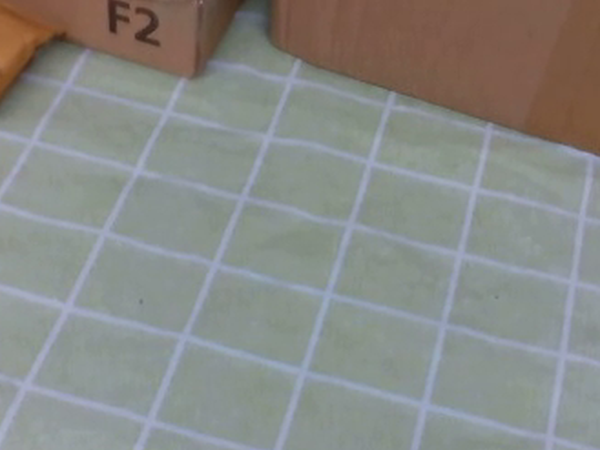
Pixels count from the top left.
Is point (143, 297) or point (542, 181) the nearer one?
=> Point (143, 297)
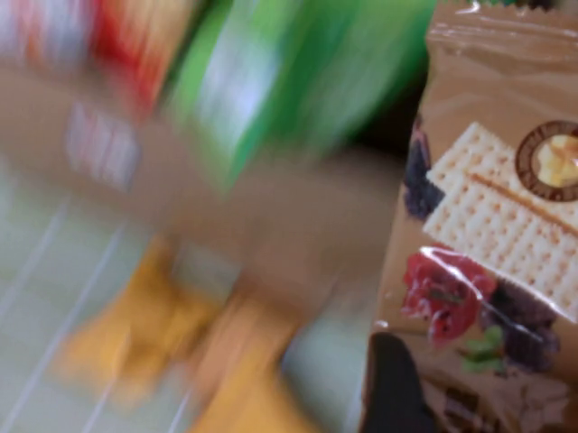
Is point (26, 197) or point (221, 291) the nearer one?
=> Point (221, 291)
